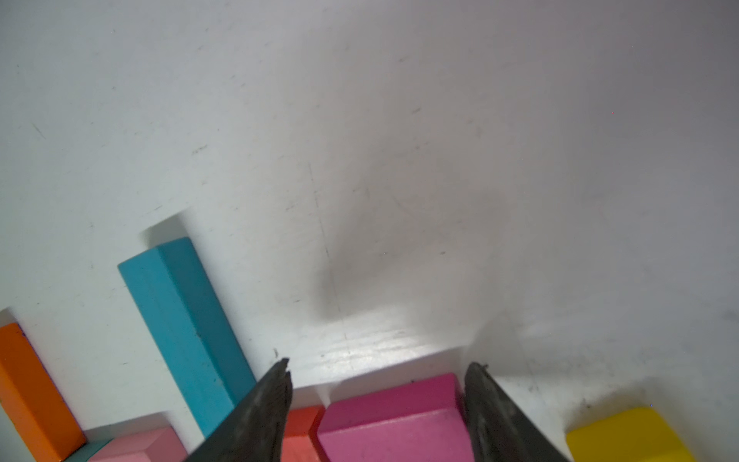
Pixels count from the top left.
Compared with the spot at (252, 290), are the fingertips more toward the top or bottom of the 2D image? Bottom.
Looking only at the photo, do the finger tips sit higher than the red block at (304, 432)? Yes.
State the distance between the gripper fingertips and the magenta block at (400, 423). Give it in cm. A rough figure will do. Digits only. 2
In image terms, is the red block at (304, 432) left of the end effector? Yes.
